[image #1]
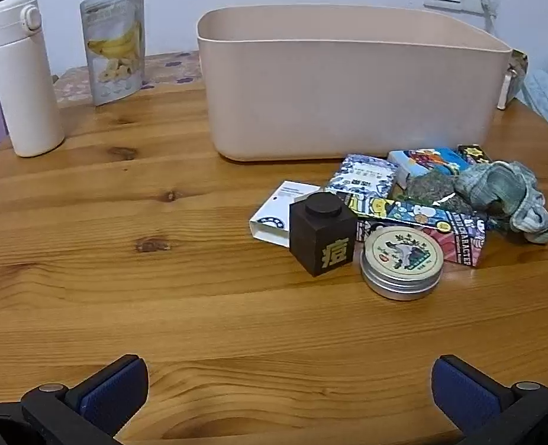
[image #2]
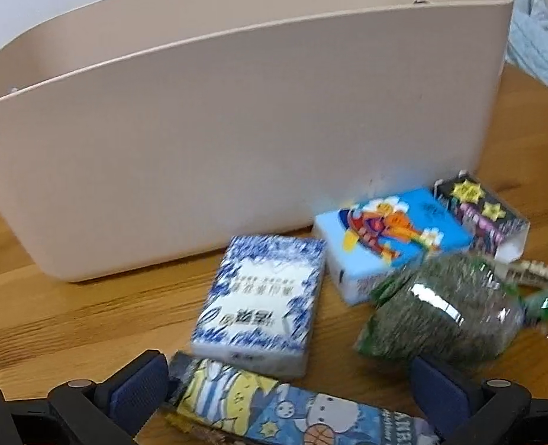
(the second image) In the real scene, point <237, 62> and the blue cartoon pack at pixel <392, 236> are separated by 0.10 m, point to point.
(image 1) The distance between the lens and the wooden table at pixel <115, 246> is 0.32 m.
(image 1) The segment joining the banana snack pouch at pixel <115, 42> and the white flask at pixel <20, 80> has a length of 0.17 m.
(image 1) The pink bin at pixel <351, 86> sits 0.35 m from the camera.
